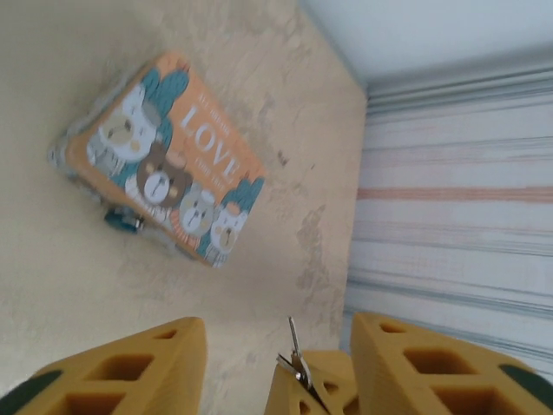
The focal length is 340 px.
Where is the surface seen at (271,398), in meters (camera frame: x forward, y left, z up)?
(0.148, 0.002, -0.084)

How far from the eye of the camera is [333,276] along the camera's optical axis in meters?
0.724

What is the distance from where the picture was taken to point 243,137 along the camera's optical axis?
47.5cm

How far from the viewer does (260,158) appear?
0.506 meters

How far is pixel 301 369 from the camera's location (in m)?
0.140

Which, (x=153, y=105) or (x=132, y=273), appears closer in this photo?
(x=153, y=105)

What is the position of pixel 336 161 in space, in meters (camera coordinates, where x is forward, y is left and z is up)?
(0.717, -0.126, 0.098)

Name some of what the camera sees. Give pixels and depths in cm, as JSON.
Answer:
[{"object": "LOVE tin", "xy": [173, 159], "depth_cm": 29.2}, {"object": "padlock", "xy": [124, 221], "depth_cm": 30.3}]

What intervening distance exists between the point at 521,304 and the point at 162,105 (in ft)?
2.407

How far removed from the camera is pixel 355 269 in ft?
2.772

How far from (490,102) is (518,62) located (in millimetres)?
97

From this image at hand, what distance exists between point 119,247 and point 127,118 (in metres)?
0.137

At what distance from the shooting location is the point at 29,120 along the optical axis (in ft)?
0.866

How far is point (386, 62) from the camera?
0.845m

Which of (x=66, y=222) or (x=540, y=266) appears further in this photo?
(x=540, y=266)

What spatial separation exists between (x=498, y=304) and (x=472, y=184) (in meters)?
0.254

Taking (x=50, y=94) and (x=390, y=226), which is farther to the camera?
(x=390, y=226)

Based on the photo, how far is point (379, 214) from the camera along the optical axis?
2.764ft
